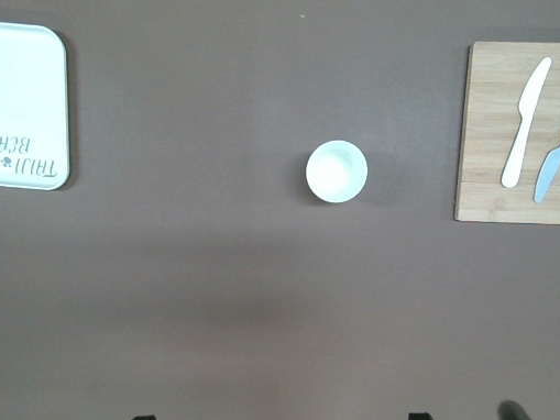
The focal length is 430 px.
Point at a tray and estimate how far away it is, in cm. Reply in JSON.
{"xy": [4, 103], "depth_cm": 59.8}
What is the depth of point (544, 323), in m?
0.642
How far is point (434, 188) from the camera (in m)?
0.608
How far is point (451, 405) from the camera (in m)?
0.673
